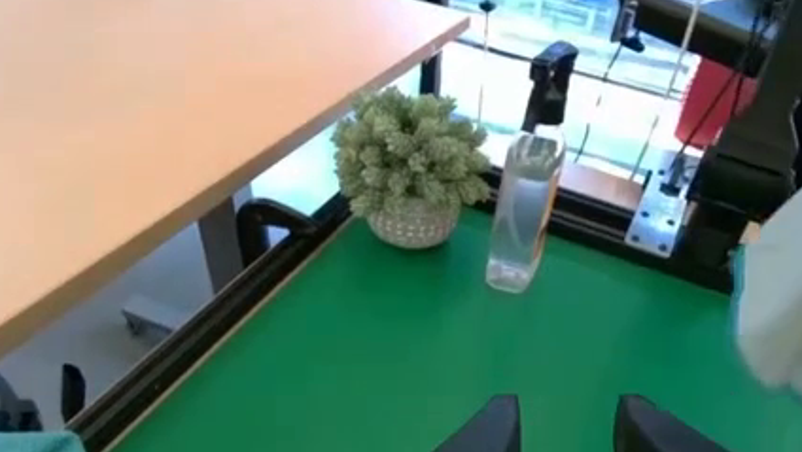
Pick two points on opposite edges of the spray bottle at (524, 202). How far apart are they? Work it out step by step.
Real span ≈ 22.5 cm
Endpoints: (504, 290), (561, 42)
Apparent span = sqrt((561 - 504)^2 + (290 - 42)^2) = 254 px
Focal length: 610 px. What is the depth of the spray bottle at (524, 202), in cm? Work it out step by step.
Depth = focal length * real span / apparent span = 610 * 22.5 / 254 = 54.0 cm
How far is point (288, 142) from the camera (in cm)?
72.3
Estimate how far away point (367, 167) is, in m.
0.539
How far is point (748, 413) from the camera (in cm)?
52.1
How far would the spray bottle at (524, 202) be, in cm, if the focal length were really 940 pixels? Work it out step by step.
Depth = focal length * real span / apparent span = 940 * 22.5 / 254 = 83.3 cm
